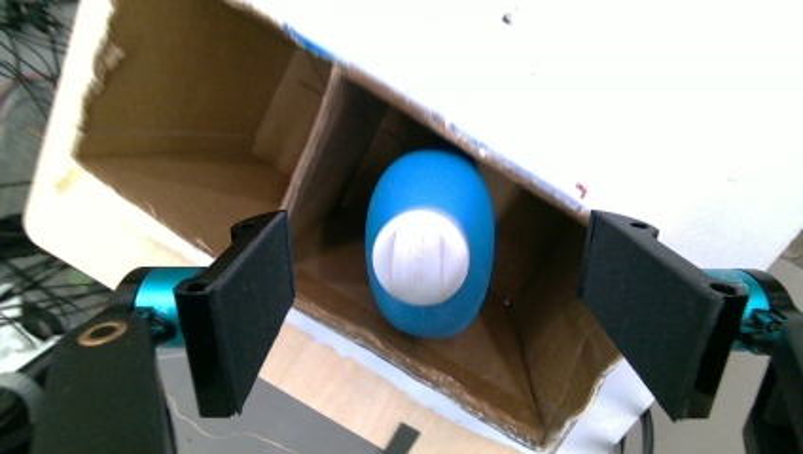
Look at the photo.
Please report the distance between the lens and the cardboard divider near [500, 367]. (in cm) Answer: About 22.0 centimeters.
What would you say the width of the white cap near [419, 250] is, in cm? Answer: About 3.2 centimeters.
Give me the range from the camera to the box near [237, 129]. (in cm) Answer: About 30.2 centimeters.
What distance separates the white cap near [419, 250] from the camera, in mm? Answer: About 132 millimeters.
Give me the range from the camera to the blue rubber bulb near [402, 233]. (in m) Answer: About 0.131 meters.
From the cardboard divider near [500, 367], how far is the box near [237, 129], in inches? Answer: About 9.5 inches.
